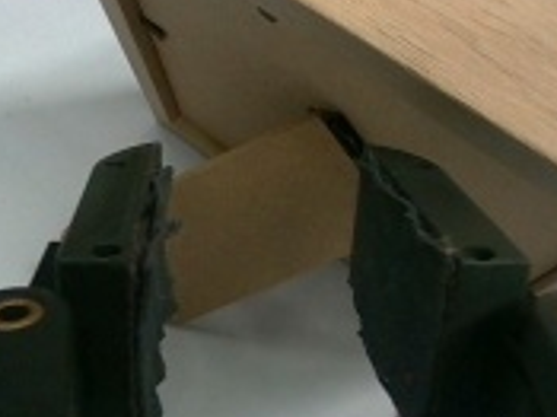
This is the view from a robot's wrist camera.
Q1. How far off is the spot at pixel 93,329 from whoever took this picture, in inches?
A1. approx. 2.8 inches

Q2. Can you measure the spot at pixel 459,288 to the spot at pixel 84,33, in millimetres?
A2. approx. 196 millimetres

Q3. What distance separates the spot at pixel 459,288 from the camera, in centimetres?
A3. approx. 7.2 centimetres

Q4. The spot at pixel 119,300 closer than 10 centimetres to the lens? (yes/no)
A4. yes

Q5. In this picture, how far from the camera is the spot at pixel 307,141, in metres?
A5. approx. 0.123 metres

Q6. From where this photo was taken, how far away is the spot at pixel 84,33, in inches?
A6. approx. 9.2 inches

